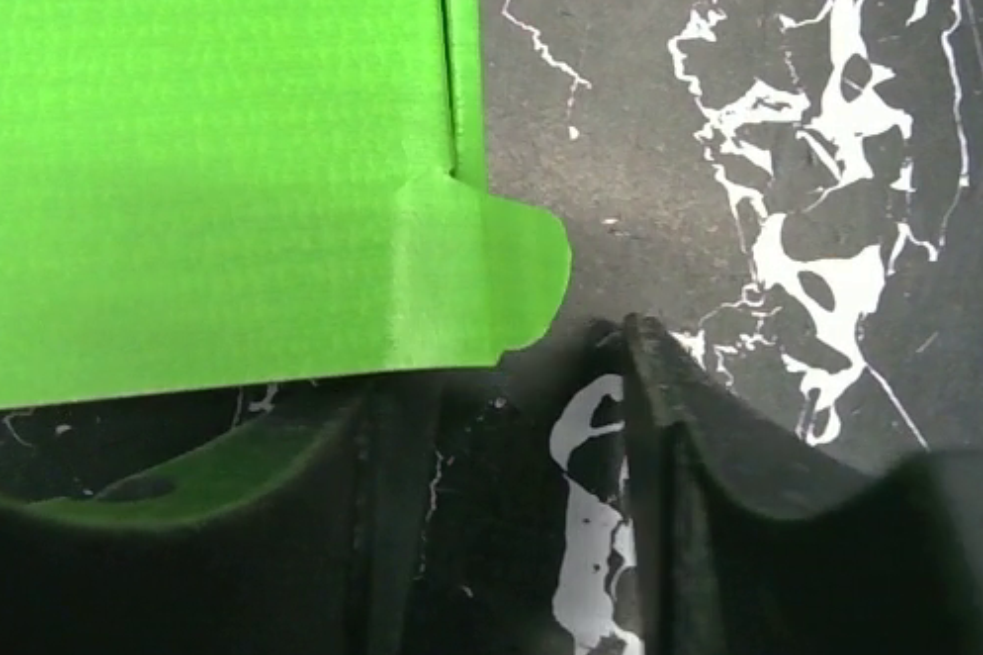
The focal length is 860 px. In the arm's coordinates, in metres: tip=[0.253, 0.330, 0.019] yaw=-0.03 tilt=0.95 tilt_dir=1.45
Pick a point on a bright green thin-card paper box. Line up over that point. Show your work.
Bright green thin-card paper box: at (109, 171)
Where the gripper would land: (524, 335)
Offset right in the picture: about -0.056 m
Offset up in the picture: about 0.023 m
Picture right, in the arm's axes = (cos(yaw), sin(yaw)) = (cos(-0.03), sin(-0.03)) = (1.000, -0.030)
Picture up, in the arm's axes = (-sin(yaw), cos(yaw)) = (0.030, 1.000)
Move = offset right * picture right + offset up * picture up = -0.056 * (1.000, -0.030) + 0.023 * (0.030, 1.000) = (-0.055, 0.025) m
Target = tip + move = (0.253, 0.330) + (-0.055, 0.025) = (0.198, 0.355) m
Length of the move = sqrt((-0.055)^2 + 0.025^2) = 0.060 m
Already lined up (within 0.02 m)? 0.060 >= 0.02, so no
